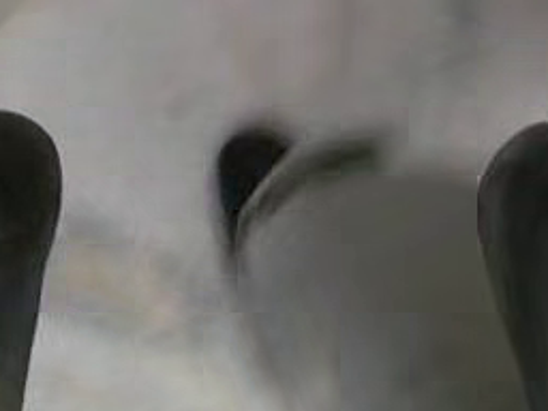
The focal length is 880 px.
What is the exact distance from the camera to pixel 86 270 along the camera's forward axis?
618 mm

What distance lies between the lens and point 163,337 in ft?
2.055

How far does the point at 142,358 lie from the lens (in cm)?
62.7

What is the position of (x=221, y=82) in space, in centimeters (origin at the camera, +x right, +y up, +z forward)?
(-3.8, 8.8, 61.0)

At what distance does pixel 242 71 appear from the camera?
2.002 feet

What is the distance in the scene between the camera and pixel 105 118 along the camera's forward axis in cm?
60.8

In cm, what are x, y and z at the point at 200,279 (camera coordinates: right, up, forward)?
(-5.4, -5.3, 62.4)

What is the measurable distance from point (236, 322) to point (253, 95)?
0.164m

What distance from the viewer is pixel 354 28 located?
61.2 centimetres

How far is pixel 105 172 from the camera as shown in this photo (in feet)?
2.007

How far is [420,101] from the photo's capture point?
621 millimetres

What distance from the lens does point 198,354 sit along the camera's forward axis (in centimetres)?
62.9

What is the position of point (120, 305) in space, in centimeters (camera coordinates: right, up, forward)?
(-11.1, -7.2, 62.2)
